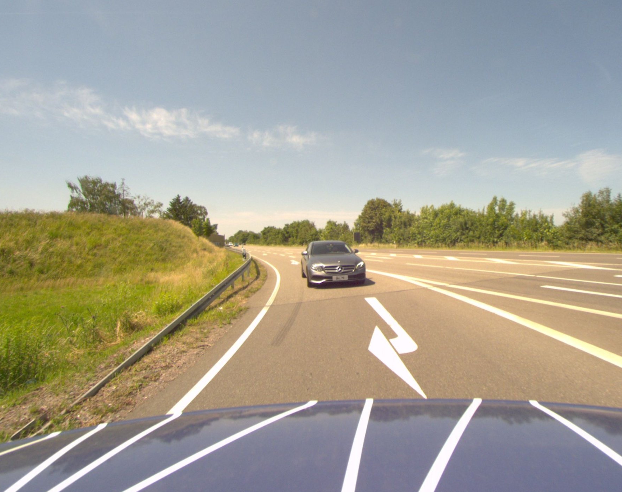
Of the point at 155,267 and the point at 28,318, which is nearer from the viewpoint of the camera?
the point at 28,318

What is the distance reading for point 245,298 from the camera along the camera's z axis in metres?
9.91

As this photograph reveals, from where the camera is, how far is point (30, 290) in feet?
98.8

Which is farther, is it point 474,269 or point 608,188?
point 608,188

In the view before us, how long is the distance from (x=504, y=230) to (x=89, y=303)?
34.6 m

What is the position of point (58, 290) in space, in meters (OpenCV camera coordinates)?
(-19.58, 3.54, 29.93)

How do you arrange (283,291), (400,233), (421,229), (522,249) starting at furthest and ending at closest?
(400,233)
(421,229)
(522,249)
(283,291)

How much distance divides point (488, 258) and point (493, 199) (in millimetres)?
18280

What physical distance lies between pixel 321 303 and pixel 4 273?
32.9 m

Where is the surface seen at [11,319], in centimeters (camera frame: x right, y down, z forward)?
(-1342, 335, 1773)

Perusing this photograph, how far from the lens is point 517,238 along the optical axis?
2837 centimetres

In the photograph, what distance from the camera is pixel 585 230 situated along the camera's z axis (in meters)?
21.4

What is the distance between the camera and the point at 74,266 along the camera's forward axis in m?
34.0

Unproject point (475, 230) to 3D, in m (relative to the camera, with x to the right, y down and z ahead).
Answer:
(18.90, -1.71, 33.62)

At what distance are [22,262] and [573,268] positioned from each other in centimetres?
4076

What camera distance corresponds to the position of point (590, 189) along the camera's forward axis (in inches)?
869

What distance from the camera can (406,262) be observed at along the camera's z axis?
19.7 meters

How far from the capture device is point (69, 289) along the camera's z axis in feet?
98.9

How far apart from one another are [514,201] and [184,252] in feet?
134

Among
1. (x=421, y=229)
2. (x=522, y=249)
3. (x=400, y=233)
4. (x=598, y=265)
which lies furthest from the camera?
(x=400, y=233)

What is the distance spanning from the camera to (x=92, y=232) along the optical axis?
3927 centimetres

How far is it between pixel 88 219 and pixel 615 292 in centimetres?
4719

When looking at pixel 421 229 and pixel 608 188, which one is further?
pixel 421 229
